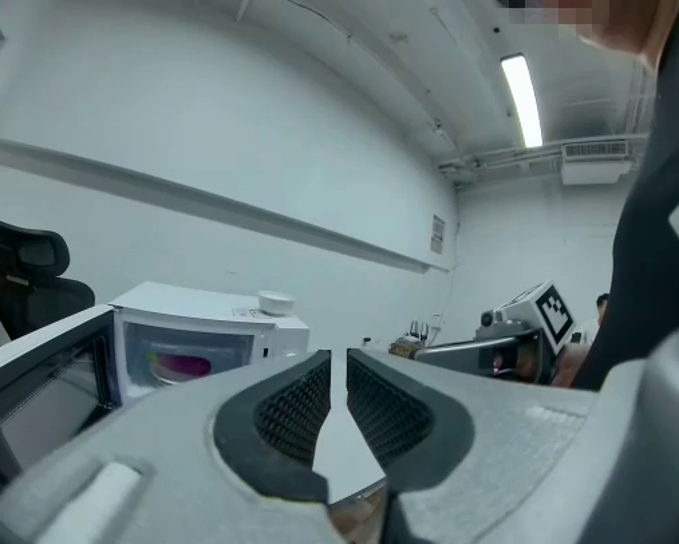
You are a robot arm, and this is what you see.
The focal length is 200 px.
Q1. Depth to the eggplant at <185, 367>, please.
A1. 42.7 cm.

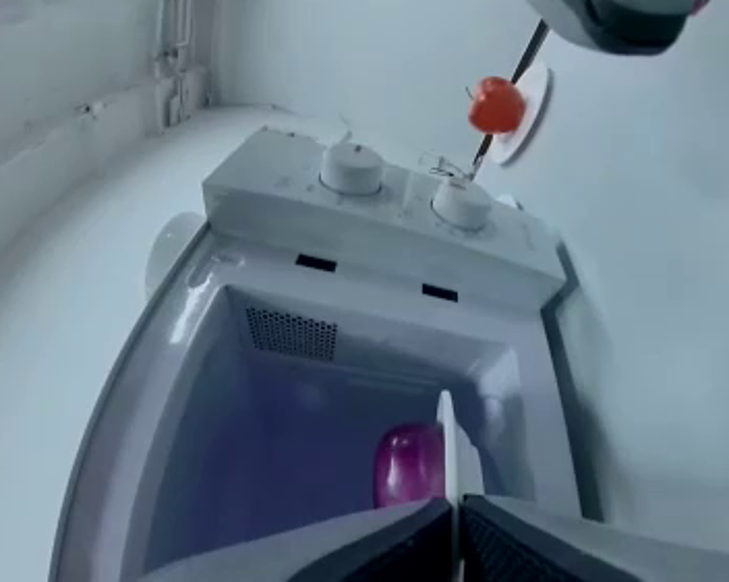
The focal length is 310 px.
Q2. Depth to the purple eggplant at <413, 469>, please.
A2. 13.9 cm.

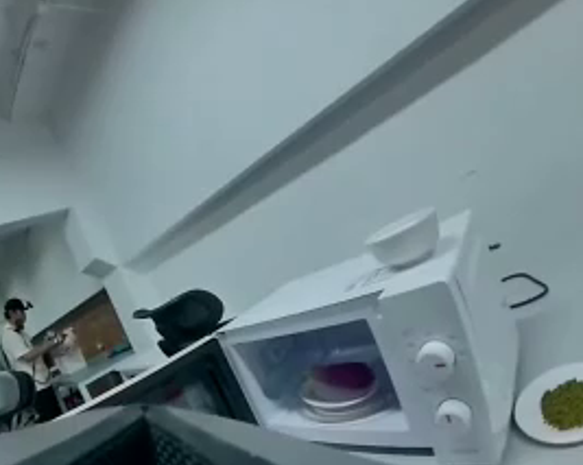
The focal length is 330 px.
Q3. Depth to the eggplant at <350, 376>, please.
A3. 59.1 cm.

